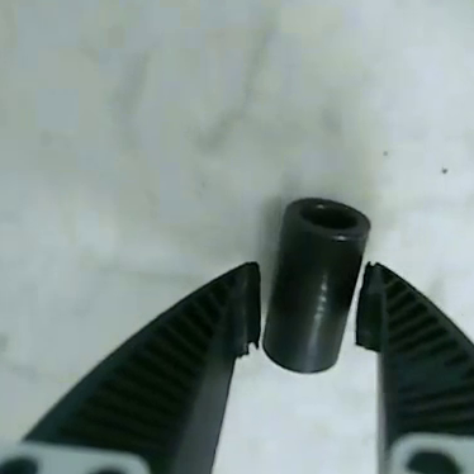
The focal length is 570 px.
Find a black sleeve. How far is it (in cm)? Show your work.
Pixel: (313, 288)
Edge pixels: (291, 371), (331, 201)
Size in the image = √((331 − 291)² + (371 − 201)²) = 175 px
Actual size ≈ 3.9 cm
Depth = focal length × actual size ÷ size in the image = 570 × 3.9 ÷ 175 = 12.7 cm
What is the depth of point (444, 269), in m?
0.136
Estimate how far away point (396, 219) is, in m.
0.132
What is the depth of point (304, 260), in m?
0.119
